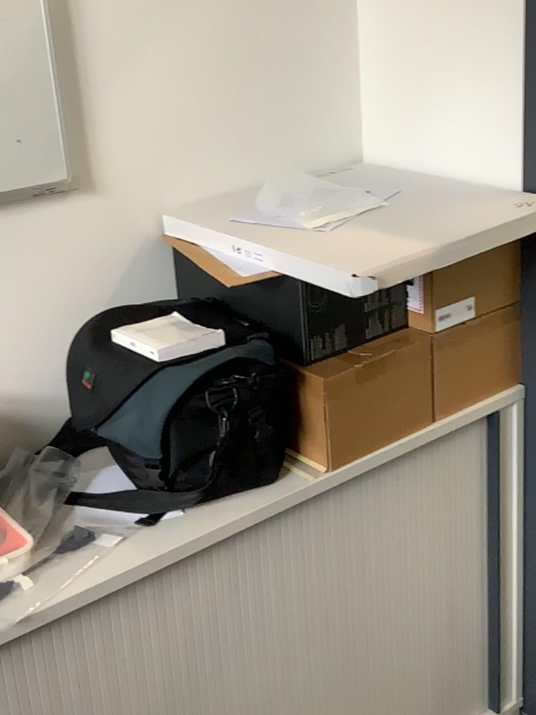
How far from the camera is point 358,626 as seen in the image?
1898 millimetres

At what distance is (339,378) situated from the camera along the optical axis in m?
1.70

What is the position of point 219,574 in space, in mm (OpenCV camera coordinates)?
(-75, 342, 1657)

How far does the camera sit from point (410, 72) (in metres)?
1.98

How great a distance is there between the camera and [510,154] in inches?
72.3

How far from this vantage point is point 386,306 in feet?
5.85

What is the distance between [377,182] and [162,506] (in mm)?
741

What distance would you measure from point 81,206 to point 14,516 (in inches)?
21.6

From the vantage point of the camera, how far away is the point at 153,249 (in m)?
1.90

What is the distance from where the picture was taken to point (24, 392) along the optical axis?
1841mm

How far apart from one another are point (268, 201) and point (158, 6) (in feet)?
1.31

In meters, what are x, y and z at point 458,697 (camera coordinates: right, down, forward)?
(0.39, 0.70, 2.14)

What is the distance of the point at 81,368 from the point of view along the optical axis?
5.35 feet

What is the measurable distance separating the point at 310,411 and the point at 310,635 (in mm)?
425

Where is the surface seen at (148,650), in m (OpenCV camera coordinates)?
(-0.18, 0.44, 1.60)

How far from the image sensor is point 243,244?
65.8 inches

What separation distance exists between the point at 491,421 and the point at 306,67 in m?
0.80
